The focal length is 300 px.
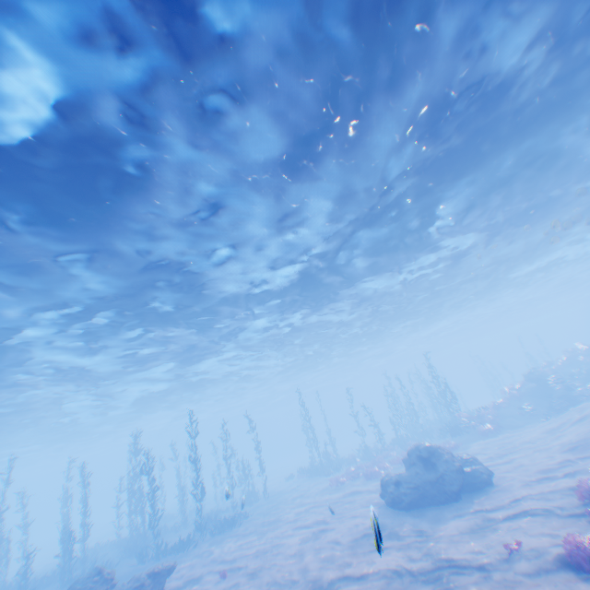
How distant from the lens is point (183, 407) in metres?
46.1

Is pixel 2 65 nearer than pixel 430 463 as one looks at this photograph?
Yes

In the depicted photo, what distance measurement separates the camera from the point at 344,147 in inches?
413

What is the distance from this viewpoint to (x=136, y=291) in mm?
14828

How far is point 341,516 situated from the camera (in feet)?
49.4

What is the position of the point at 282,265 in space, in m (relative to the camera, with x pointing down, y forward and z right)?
(-1.67, 16.44, -0.69)

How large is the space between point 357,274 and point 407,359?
59312 millimetres

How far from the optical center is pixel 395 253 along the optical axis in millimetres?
19031

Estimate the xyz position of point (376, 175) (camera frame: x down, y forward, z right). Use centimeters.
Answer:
(-494, 1220, 337)

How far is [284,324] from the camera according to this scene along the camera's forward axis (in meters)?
25.1

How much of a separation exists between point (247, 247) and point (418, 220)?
9.49 meters

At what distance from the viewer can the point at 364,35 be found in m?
7.54

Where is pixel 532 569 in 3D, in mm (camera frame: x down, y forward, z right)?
(6511, 7004, 5636)

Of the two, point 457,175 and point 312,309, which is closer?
point 457,175

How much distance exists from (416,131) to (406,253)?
9722 mm

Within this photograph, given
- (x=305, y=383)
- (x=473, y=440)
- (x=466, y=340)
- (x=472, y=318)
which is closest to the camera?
(x=473, y=440)

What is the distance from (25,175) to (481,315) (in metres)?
54.9

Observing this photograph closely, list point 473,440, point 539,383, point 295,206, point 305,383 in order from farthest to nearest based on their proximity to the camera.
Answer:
point 305,383 > point 539,383 > point 473,440 > point 295,206

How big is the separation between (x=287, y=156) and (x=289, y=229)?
399cm

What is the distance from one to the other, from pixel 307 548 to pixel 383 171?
1599cm

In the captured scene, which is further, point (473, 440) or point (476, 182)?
point (473, 440)

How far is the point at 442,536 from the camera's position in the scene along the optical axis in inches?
388

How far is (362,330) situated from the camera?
113 ft
